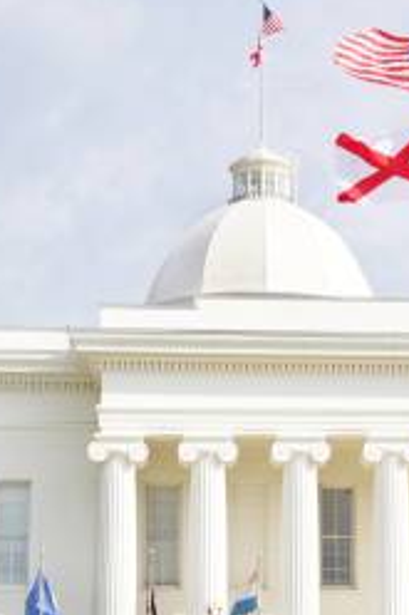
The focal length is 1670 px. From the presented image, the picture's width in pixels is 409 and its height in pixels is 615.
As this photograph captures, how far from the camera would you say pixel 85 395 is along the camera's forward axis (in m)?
49.0

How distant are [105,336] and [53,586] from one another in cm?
747

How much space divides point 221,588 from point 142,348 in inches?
274

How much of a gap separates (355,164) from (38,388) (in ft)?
82.3

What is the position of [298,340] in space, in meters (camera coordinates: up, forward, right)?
(-0.92, 46.50, 2.61)

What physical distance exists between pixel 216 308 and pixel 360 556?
8.41 metres

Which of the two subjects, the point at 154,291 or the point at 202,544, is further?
the point at 154,291

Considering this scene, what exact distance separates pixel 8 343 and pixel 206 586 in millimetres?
9949

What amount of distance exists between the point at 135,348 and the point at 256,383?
3.56 m

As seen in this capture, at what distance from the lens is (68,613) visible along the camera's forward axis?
4745cm

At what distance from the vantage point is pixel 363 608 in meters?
47.3

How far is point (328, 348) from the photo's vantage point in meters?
46.5

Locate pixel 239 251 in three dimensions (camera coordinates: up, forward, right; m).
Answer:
(1.79, 54.36, 1.12)

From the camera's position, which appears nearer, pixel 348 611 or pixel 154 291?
pixel 348 611

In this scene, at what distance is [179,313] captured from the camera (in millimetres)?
49028

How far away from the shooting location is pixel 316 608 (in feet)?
148

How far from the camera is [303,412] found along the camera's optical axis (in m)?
46.6

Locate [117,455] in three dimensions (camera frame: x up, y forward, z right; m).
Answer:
(-4.06, 46.08, -2.39)

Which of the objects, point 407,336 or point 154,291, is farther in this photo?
point 154,291

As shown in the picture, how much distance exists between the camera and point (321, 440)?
46.4 m

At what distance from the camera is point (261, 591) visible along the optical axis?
155 feet
